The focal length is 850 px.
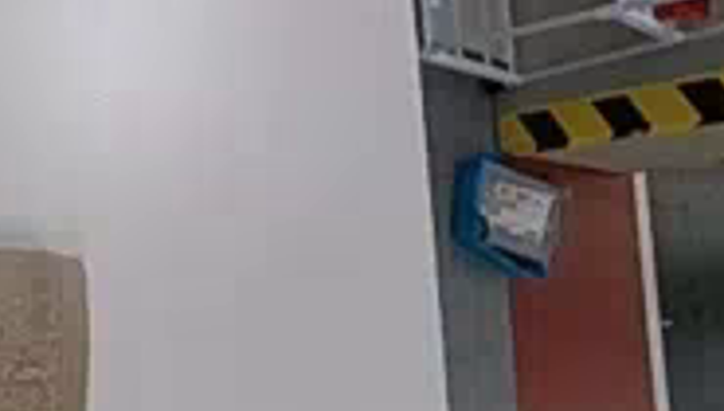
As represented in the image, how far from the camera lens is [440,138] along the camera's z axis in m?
1.96

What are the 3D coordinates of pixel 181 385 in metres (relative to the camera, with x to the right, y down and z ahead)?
(-0.068, 0.067, 0.312)

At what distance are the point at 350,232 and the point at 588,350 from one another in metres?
2.19

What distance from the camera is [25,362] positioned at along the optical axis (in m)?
0.26

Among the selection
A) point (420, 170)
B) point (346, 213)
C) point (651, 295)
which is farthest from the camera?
point (651, 295)

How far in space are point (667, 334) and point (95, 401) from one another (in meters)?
2.87

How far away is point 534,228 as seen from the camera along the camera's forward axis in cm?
198.2

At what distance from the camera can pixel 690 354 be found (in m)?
3.06

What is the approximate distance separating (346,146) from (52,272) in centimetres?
17.0

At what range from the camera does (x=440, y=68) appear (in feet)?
6.55

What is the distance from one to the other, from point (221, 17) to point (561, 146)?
6.123 feet

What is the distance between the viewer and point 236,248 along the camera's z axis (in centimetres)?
34.2

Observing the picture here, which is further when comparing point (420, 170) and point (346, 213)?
point (420, 170)

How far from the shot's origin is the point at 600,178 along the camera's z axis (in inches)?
104.93

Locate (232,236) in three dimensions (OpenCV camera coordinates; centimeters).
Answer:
(-5.3, 1.3, 34.0)

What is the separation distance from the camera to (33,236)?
270mm

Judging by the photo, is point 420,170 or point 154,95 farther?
point 420,170

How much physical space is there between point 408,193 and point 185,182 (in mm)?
143

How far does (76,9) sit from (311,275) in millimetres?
152

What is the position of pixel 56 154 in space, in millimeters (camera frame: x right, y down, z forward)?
(-105, -17, 280)

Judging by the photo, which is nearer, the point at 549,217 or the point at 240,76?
the point at 240,76

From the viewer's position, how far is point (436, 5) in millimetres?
1893

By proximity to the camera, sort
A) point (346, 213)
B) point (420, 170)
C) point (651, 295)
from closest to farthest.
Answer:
point (346, 213)
point (420, 170)
point (651, 295)
